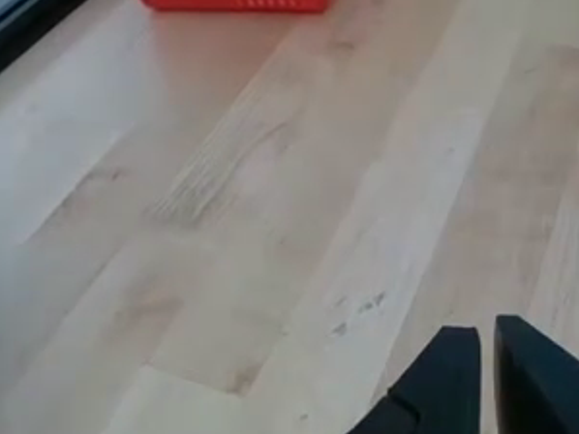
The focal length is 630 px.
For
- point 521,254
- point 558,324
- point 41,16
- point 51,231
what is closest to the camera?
point 558,324

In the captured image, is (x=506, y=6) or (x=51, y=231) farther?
(x=506, y=6)

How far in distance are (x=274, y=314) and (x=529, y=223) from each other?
0.389ft

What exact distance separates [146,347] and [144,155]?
4.62 inches

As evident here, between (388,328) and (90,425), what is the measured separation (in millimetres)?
119

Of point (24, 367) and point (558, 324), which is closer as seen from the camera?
point (558, 324)

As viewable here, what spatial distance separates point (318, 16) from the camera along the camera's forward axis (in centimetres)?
40.5

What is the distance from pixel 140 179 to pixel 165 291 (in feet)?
0.25

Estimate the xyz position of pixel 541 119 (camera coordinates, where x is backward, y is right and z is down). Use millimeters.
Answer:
(-306, 129, -51)

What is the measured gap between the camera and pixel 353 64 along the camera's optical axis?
1.201ft

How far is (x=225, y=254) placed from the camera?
0.970ft

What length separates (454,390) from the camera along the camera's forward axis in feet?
0.24

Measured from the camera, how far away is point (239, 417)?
24.3 centimetres

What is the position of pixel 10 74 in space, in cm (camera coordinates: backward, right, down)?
(-42.9, -16.7, -8.7)

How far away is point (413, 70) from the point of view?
1.156ft

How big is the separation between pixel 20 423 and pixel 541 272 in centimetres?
21.5

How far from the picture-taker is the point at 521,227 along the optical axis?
0.873 ft

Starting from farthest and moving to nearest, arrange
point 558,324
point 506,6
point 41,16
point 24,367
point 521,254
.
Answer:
1. point 41,16
2. point 506,6
3. point 24,367
4. point 521,254
5. point 558,324

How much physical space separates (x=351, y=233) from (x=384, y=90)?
0.10 meters

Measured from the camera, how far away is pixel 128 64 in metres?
0.41

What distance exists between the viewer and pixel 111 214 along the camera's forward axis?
1.079 feet

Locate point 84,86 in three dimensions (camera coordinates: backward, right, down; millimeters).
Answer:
(-404, -118, -77)

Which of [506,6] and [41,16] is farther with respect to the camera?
[41,16]
